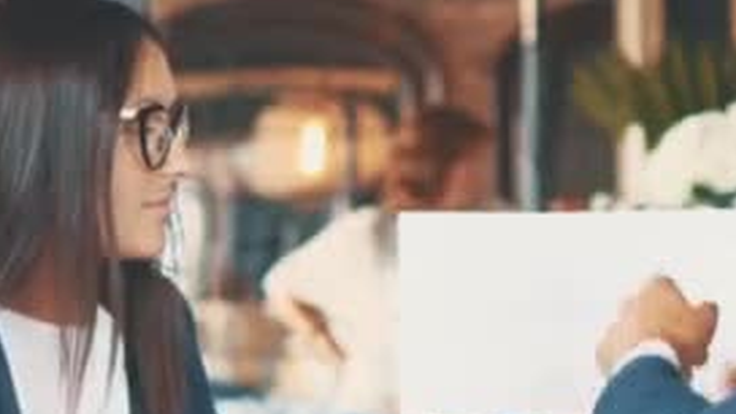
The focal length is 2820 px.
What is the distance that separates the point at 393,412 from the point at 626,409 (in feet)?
16.1

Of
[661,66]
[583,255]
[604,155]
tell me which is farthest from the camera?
[604,155]

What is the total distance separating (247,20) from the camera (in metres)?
13.6

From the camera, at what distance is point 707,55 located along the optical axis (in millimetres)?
5894

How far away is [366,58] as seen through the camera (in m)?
13.7

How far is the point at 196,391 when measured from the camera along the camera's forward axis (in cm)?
311

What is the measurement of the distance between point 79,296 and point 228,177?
10.8 metres

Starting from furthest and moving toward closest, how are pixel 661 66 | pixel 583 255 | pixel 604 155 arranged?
pixel 604 155 > pixel 661 66 > pixel 583 255

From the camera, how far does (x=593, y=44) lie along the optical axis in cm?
1342

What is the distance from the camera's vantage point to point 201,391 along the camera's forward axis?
3.12 m

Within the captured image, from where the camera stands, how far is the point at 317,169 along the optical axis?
540 inches

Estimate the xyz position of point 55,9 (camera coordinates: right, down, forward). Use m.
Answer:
(-0.31, -0.20, 2.87)

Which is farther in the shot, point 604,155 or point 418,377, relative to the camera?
point 604,155

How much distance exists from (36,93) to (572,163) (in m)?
10.6

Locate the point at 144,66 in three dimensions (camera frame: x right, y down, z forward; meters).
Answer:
(-0.22, -0.14, 2.86)

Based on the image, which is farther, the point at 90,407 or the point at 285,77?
the point at 285,77

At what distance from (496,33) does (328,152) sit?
1.04m

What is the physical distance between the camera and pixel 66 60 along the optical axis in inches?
111

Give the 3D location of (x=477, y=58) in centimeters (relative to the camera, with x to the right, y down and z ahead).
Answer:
(52, -71, 1345)

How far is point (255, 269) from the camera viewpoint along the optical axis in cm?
1341

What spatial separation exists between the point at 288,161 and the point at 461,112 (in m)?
6.48

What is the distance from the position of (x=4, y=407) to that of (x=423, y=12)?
10682mm
